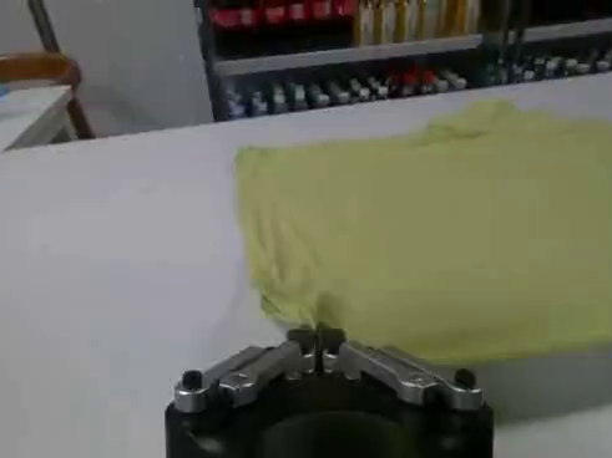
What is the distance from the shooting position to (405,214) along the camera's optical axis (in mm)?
415

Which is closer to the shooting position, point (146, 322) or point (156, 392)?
point (156, 392)

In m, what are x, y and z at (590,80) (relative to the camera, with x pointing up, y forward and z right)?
(0.261, 0.739, 0.498)

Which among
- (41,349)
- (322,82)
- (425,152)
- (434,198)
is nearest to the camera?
(41,349)

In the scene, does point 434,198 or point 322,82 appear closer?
point 434,198

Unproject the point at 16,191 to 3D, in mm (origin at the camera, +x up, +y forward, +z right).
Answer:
(48, 504, -366)

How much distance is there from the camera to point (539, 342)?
27.8 centimetres

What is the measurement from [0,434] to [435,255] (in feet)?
1.10

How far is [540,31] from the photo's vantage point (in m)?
1.42

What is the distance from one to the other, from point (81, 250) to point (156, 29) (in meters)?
1.60

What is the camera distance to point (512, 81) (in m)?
1.41

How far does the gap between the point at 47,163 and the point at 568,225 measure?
64.1 centimetres

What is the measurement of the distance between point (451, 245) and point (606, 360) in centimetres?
13.9

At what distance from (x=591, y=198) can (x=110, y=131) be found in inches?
75.99

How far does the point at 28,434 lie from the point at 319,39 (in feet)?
4.45

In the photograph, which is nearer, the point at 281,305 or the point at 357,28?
the point at 281,305

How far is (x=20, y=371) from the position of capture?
27.6 centimetres

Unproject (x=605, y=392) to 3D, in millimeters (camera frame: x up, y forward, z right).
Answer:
(-97, 248, 177)

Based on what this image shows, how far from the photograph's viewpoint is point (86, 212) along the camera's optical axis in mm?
451

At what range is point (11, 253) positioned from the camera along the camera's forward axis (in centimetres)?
39.3

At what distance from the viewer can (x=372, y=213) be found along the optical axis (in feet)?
1.38

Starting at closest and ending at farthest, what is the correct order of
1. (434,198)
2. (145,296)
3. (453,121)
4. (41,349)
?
1. (41,349)
2. (145,296)
3. (434,198)
4. (453,121)

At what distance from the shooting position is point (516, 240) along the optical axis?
371 mm
